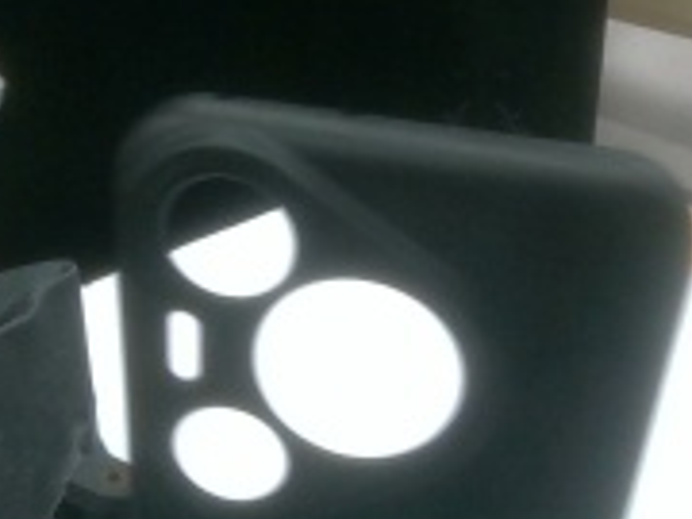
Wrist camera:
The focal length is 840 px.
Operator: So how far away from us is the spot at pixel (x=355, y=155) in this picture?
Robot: Roughly 99 mm from the viewpoint.
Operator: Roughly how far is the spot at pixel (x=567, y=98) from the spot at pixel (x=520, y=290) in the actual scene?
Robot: Close to 1456 mm.
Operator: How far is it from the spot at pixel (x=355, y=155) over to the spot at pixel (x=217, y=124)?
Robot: Just about 17 mm.
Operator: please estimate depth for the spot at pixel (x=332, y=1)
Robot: 1419 mm or so.
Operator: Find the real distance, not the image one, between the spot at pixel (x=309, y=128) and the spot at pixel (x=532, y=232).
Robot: Best guess: 29 mm.
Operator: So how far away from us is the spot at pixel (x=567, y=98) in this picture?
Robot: 1472 mm, roughly.
